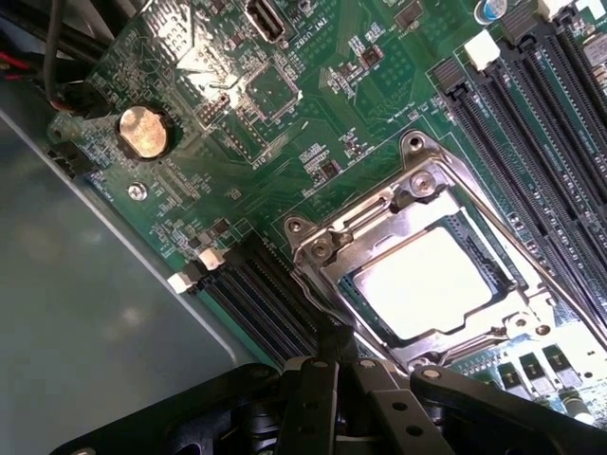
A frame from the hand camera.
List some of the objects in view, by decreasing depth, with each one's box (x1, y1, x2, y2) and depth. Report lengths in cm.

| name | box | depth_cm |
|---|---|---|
| silver screw | [127, 182, 148, 202] | 15.9 |
| silver screw | [288, 221, 302, 233] | 15.3 |
| silver screw | [312, 241, 331, 259] | 14.9 |
| silver screw | [535, 325, 551, 336] | 14.9 |
| black cable | [0, 2, 107, 64] | 14.6 |
| green motherboard | [49, 0, 607, 321] | 13.5 |
| black memory slot | [450, 88, 595, 309] | 13.1 |
| silver screw | [410, 171, 436, 197] | 13.0 |
| black memory slot | [525, 36, 607, 207] | 11.8 |
| black memory slot | [472, 66, 607, 317] | 11.5 |
| black cable | [43, 0, 66, 109] | 11.2 |
| black memory slot | [508, 55, 607, 267] | 11.1 |
| black memory slot | [554, 9, 607, 138] | 10.8 |
| silver screw | [422, 370, 441, 379] | 10.1 |

